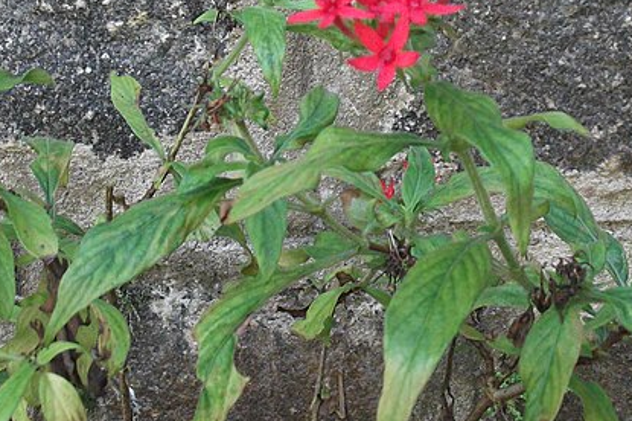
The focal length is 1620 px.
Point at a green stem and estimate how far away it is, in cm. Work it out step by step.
Position in the image: (491, 215)
Edges: (457, 144), (529, 289)
Size in pixels = sqrt((529 - 457)^2 + (289 - 144)^2) = 162 px
True size: about 5.3 cm
Depth = focal length * true size / size in pixels = 1620 * 5.3 / 162 = 53.0 cm
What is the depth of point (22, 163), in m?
0.71
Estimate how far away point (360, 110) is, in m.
0.70
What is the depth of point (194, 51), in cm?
69.3
